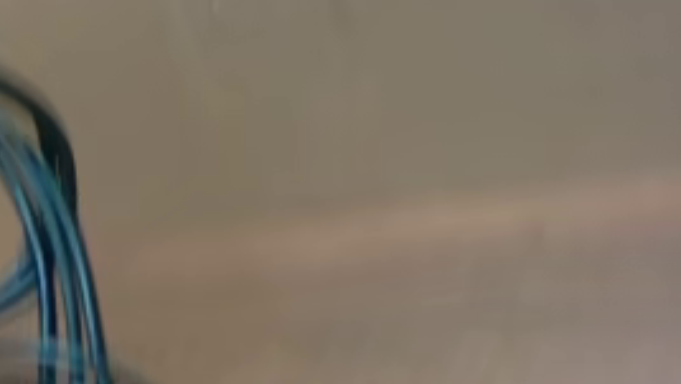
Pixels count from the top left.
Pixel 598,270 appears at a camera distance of 60.4 centimetres.
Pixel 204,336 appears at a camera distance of 64.5 centimetres.
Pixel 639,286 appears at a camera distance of 58.2 centimetres.
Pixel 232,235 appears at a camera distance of 76.6 centimetres.
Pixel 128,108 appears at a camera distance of 76.1 centimetres.
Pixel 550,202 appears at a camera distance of 69.0 centimetres.
